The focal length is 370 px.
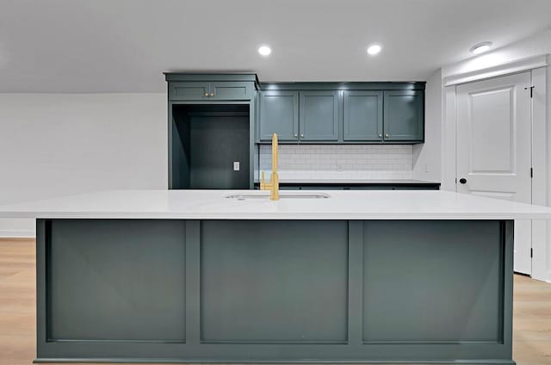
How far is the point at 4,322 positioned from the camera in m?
2.42

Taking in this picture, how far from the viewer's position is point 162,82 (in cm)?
474

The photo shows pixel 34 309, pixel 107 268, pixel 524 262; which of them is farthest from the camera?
pixel 524 262

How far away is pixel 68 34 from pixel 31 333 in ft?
9.20

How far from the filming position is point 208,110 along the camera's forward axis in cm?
495

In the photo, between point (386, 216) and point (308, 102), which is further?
point (308, 102)

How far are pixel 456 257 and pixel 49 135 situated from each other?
556cm

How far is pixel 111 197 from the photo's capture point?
2.11 meters

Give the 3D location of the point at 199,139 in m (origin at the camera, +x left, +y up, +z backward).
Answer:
(1.07, 0.61, -5.15)

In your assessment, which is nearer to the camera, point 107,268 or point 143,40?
point 107,268

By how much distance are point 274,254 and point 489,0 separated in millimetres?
2877

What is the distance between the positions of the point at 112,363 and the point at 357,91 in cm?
397

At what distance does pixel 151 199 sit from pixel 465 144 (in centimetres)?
349

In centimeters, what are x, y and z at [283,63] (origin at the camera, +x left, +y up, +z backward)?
(-9, 134, -411)

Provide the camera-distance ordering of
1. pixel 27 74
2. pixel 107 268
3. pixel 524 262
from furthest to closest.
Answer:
1. pixel 27 74
2. pixel 524 262
3. pixel 107 268

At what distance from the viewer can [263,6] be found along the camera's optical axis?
10.5 feet

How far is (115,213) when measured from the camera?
157 cm

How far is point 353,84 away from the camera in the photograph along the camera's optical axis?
466cm

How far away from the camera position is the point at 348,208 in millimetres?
1669

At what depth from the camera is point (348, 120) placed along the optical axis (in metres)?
4.69

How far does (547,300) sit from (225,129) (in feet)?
13.1

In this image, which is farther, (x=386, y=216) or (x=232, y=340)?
(x=232, y=340)

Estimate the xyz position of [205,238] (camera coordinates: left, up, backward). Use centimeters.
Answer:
(35, -28, -184)
